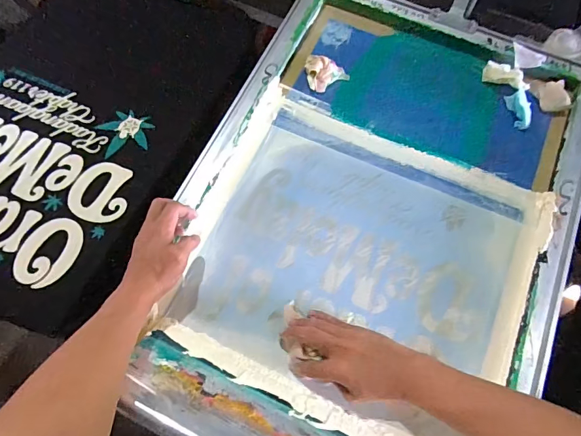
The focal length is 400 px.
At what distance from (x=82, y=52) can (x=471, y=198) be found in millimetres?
696

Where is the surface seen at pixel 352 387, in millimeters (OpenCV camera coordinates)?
(71, 194, 453)

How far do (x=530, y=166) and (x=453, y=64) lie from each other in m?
0.219

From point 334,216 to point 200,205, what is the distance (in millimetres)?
198

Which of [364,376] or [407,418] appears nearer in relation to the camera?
[364,376]

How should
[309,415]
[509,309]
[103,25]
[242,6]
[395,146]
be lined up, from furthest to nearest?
[242,6] → [103,25] → [395,146] → [509,309] → [309,415]

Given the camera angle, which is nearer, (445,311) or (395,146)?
(445,311)

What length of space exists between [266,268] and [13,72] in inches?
23.13

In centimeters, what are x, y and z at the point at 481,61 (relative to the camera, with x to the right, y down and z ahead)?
(33.3, -27.2, 69.0)

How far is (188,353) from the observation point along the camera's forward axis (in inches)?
19.45

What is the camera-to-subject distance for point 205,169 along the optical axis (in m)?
0.583

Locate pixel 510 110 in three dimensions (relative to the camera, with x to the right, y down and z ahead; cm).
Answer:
(36.1, -17.7, 65.3)

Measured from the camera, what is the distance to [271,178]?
60.2cm

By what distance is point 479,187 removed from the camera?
24.11 inches

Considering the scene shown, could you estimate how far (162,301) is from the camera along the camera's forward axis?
0.537 metres

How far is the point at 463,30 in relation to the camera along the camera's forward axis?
2.263 ft

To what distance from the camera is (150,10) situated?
0.767 meters

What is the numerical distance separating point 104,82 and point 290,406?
60.3 centimetres

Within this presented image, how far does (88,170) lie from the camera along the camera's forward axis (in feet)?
2.080

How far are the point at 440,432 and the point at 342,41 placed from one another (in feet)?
2.069

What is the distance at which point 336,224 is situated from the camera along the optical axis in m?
0.595

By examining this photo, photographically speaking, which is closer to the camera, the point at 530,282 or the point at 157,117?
the point at 530,282

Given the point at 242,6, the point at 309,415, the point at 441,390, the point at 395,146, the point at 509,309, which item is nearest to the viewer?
the point at 441,390
